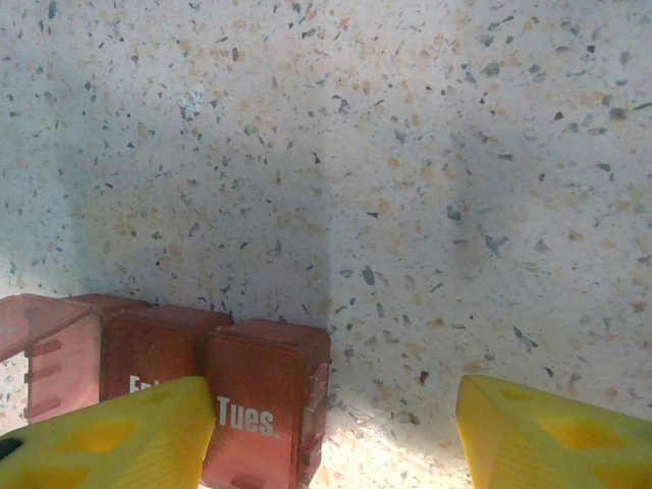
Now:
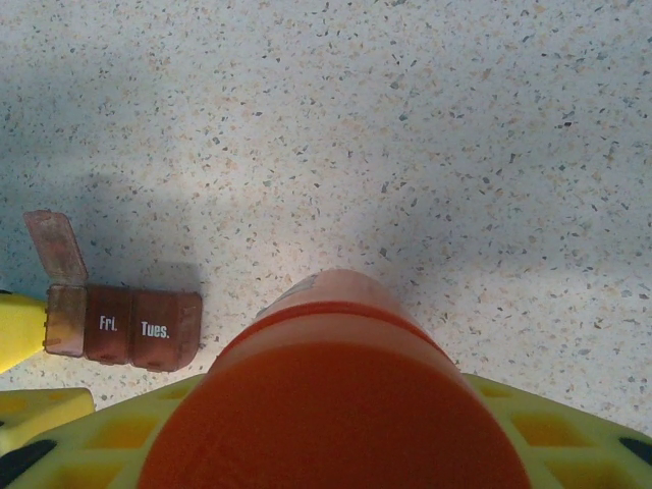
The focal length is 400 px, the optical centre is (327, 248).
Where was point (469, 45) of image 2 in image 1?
out of view
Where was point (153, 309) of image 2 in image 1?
moved
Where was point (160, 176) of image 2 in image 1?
out of view
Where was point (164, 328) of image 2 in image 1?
moved
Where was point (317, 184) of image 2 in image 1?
out of view
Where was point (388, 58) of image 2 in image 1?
out of view
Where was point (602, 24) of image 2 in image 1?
out of view
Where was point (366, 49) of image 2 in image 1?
out of view
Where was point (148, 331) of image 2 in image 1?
moved
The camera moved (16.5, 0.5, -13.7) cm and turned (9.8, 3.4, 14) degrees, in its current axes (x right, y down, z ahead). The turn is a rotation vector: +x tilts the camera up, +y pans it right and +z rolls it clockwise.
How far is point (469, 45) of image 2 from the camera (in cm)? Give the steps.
Same point in image 1: out of view, so can't triangulate
Depth by eye ≈ 19.3 cm
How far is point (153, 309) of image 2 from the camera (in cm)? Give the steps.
Same point in image 1: it moved, so can't triangulate
Depth by eye ≈ 20.0 cm
